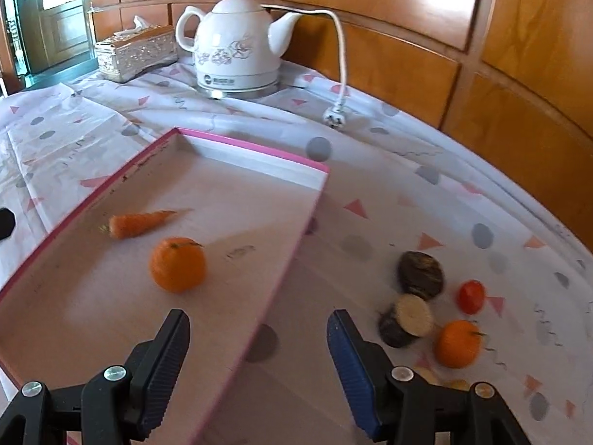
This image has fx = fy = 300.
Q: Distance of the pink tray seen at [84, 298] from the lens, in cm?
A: Looks like 20.6 cm.
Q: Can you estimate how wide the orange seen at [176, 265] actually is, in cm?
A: roughly 4.1 cm
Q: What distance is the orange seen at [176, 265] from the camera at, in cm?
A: Maybe 19.7 cm.
